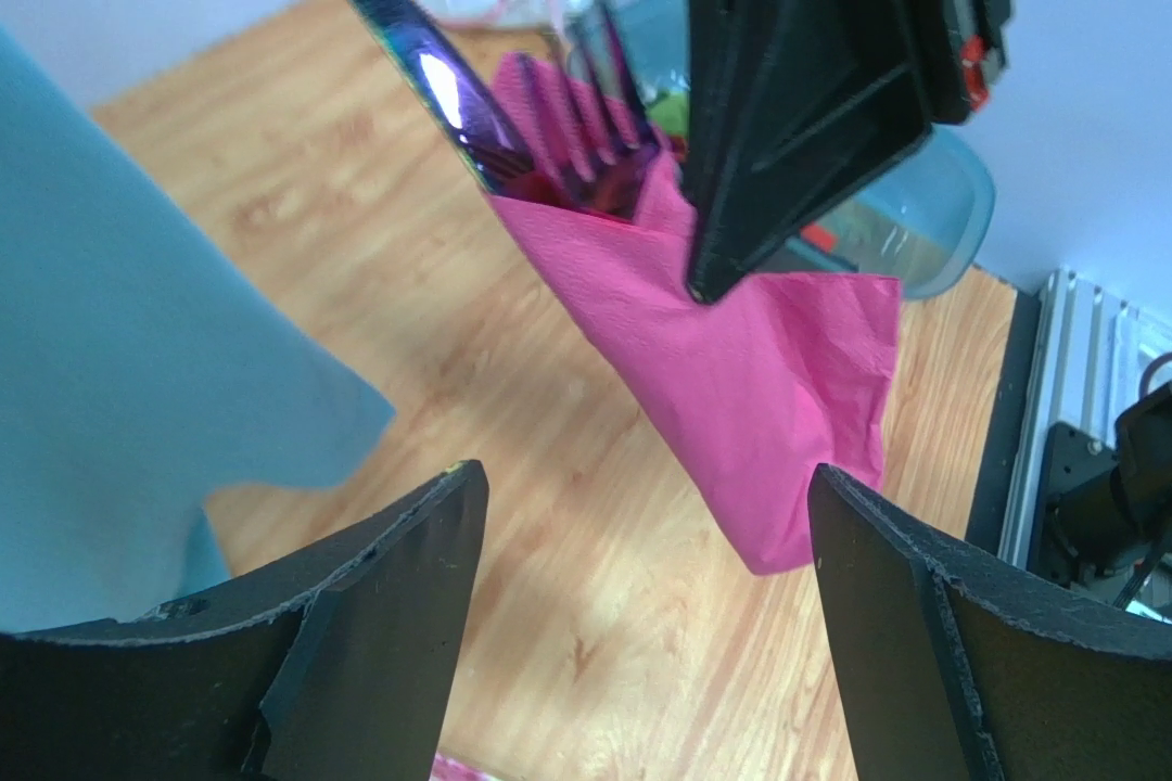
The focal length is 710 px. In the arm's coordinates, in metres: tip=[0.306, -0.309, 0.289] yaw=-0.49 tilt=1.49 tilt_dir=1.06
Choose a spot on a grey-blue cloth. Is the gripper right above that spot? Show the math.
Grey-blue cloth: pixel (109, 325)
Going straight down, the gripper lands at: (531, 725)
Error right in the picture ≈ -0.131 m
Error up in the picture ≈ 0.044 m
Picture right, in the arm's axes = (cos(yaw), sin(yaw)) = (cos(-0.49), sin(-0.49)) = (0.882, -0.471)
Picture up, in the arm's axes = (-sin(yaw), cos(yaw)) = (0.471, 0.882)
Move = error right · picture right + error up · picture up = -0.131 · (0.882, -0.471) + 0.044 · (0.471, 0.882) = (-0.095, 0.101) m
Goal = tip + move = (0.306, -0.309) + (-0.095, 0.101) = (0.211, -0.208) m
Distance to move = √((-0.095)² + 0.101²) = 0.139 m
Lined up (within 0.02 m)? 0.139 ≥ 0.02, so no
